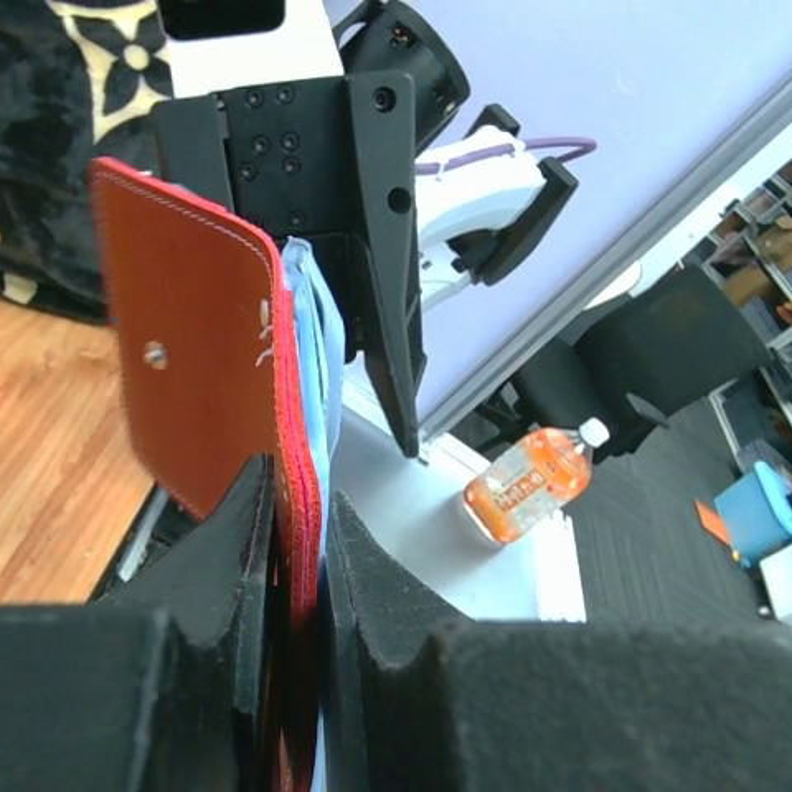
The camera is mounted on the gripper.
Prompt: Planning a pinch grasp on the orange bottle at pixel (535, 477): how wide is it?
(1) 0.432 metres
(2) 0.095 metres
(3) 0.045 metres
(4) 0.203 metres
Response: (2)

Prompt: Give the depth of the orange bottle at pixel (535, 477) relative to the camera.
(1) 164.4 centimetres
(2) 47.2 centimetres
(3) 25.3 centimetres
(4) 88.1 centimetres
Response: (4)

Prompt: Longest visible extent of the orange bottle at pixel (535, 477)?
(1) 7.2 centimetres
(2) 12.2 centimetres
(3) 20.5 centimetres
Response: (3)

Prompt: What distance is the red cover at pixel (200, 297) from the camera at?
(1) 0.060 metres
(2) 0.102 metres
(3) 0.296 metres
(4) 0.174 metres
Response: (4)

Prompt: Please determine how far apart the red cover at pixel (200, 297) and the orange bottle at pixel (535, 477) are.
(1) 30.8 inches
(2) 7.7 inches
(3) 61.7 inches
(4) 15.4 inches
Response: (1)

